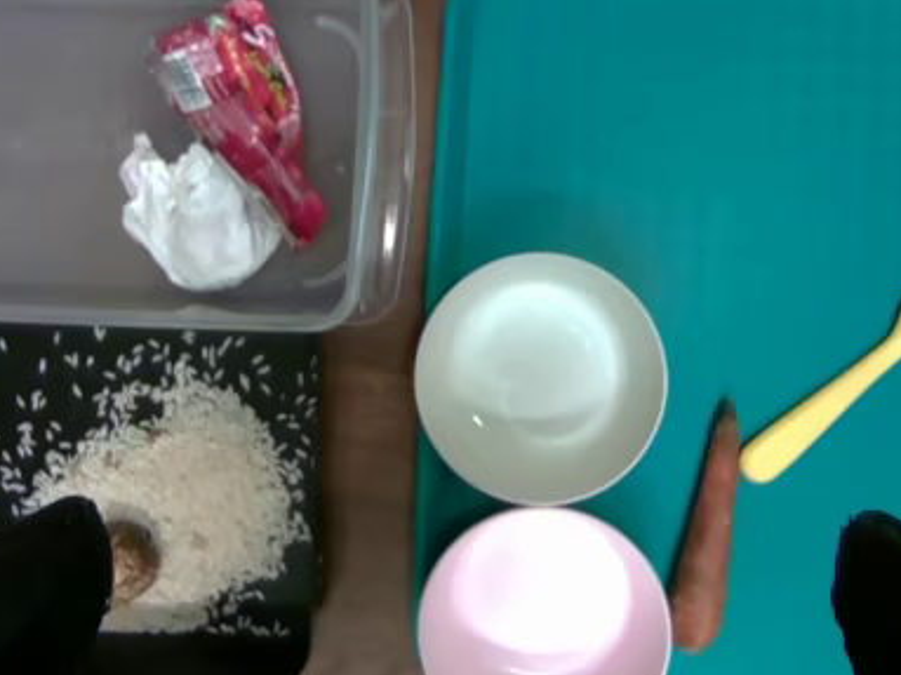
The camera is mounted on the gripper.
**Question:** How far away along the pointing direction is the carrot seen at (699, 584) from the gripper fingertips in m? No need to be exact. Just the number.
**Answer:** 0.20

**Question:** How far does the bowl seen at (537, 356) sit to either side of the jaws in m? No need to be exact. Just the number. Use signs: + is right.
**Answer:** 0.03

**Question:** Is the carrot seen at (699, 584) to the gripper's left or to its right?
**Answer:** right

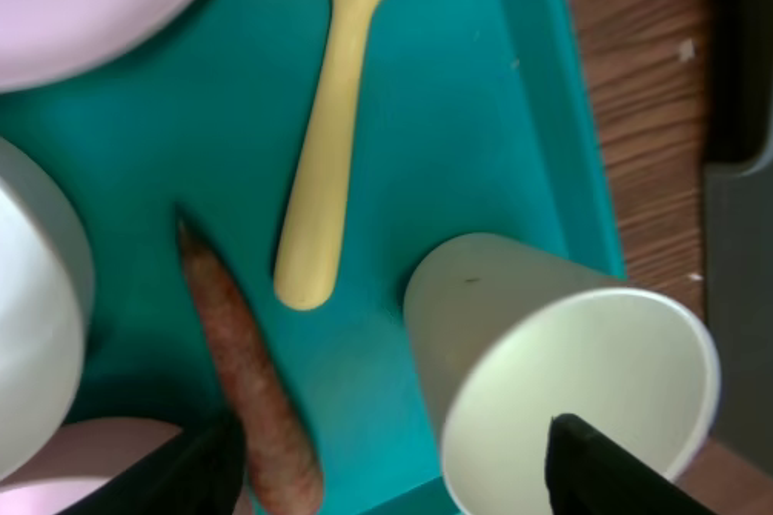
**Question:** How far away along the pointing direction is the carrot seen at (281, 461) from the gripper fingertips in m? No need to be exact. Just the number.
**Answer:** 0.06

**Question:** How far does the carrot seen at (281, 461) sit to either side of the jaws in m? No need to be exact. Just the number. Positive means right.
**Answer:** -0.04

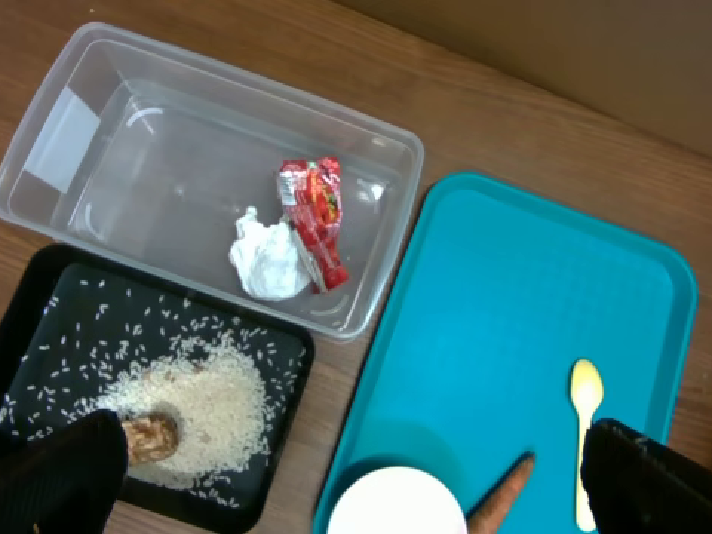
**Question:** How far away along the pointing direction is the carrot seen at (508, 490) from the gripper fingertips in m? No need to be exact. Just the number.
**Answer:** 0.24

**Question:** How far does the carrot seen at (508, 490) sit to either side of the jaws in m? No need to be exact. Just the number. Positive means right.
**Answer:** 0.14

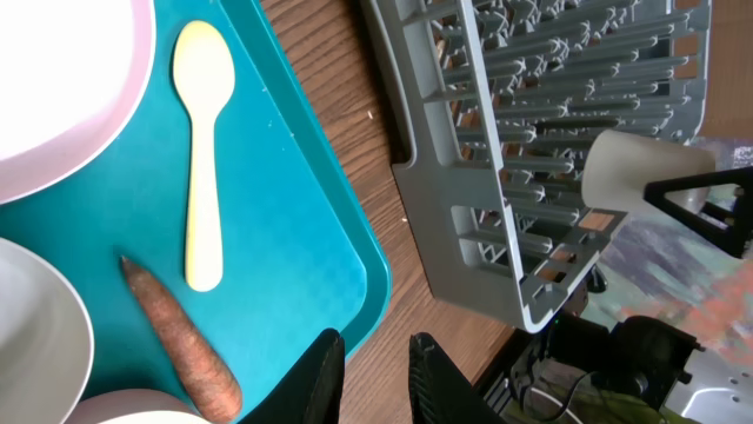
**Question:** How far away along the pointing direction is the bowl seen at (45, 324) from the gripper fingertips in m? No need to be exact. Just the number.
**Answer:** 0.07

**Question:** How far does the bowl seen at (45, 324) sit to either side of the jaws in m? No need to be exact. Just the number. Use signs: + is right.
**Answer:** -0.17

